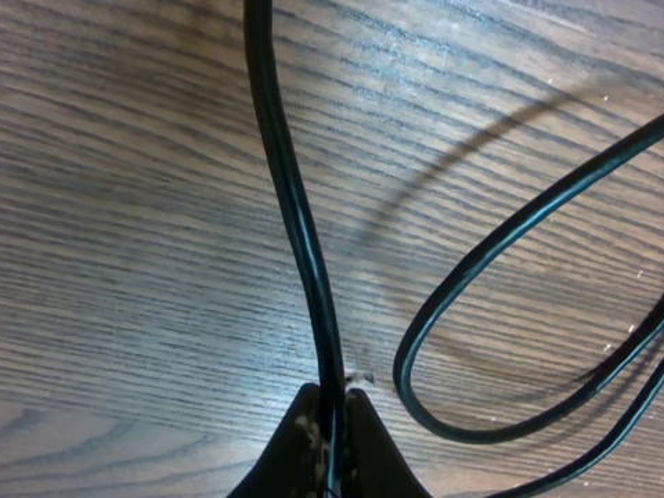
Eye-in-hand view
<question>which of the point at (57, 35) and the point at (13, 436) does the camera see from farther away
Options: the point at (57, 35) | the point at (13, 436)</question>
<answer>the point at (13, 436)</answer>
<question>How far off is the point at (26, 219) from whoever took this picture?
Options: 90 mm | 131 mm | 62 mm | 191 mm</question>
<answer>131 mm</answer>
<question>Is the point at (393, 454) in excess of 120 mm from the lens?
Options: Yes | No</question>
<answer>No</answer>
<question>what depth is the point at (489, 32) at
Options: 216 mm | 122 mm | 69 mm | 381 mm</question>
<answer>122 mm</answer>
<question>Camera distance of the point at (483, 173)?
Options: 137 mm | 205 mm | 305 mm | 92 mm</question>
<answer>137 mm</answer>
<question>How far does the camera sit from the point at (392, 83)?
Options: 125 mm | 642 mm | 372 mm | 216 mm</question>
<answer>125 mm</answer>
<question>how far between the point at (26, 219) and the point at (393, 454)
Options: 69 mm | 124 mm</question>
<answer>124 mm</answer>
